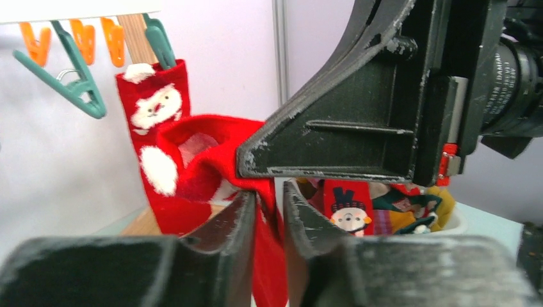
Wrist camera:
Question: From the camera's view, which side of the teal clothespin at (155, 32), left or right, is nearer to the gripper? Answer in JSON.
Answer: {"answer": "right"}

Question: To push the teal clothespin at (155, 32) off the farther of the photo's left and right edges, which side of it do I poke, left or right? Answer in JSON.
Answer: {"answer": "left"}

Question: Were the photo reflected across its horizontal midline, where would the sock at (189, 163) end up, left or right? Answer in JSON.
Answer: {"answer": "left"}

